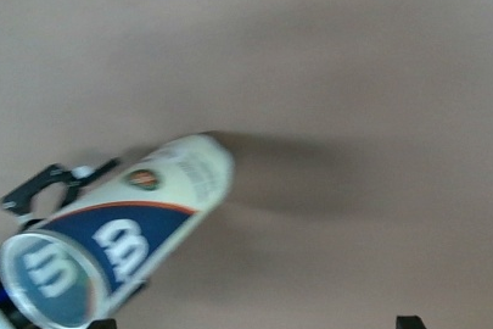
Question: Check whether the width of the can at pixel (x=55, y=285) is under 6 in. Yes or no?
Answer: yes

Question: Work out how far the can at pixel (x=55, y=285) is from the camera's viewpoint. [inches]
Answer: 14 in

Question: Longest visible extent of the can at pixel (x=55, y=285) in inches?
Answer: 8 in

